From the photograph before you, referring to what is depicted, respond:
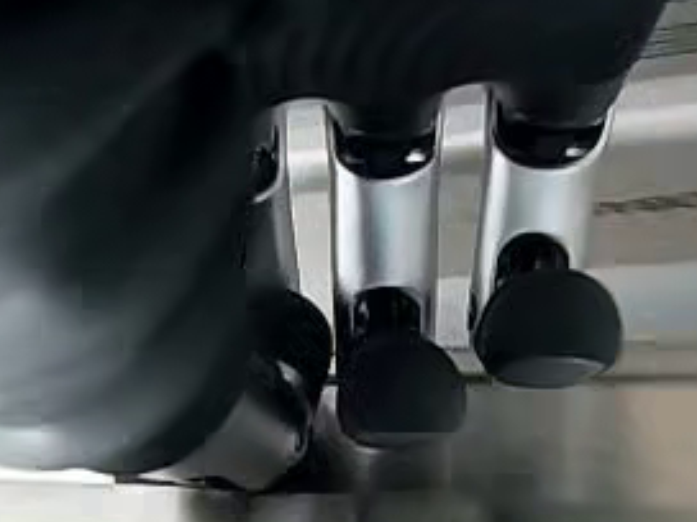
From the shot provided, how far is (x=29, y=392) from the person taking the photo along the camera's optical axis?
71 mm

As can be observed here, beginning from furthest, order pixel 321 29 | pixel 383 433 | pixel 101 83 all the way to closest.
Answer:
pixel 383 433, pixel 321 29, pixel 101 83

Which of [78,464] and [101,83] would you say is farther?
[78,464]

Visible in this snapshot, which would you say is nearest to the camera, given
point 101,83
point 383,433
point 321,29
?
point 101,83

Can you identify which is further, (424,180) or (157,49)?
(424,180)

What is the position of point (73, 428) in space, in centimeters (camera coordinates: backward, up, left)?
(-7.6, -1.6, 2.7)

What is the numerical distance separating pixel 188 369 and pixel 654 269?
0.561 ft

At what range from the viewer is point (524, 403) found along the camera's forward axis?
12.9 cm

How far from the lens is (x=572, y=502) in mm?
101

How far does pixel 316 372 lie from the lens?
0.116m

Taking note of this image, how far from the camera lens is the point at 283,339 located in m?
0.112

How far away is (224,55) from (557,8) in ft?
0.117

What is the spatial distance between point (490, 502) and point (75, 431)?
0.055m

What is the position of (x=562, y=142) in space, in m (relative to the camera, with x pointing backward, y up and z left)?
(-0.119, 0.016, -0.030)

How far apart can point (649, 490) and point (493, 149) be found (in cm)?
5.5

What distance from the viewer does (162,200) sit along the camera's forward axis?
0.070 metres

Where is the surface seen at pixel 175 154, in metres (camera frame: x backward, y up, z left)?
(-0.071, 0.009, 0.015)

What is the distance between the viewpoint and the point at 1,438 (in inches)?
3.04

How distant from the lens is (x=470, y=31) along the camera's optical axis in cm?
8.9

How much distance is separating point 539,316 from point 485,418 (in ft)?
0.065

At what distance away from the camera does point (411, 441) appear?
4.26 inches

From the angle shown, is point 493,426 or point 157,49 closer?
point 157,49

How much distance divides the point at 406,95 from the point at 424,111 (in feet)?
0.062
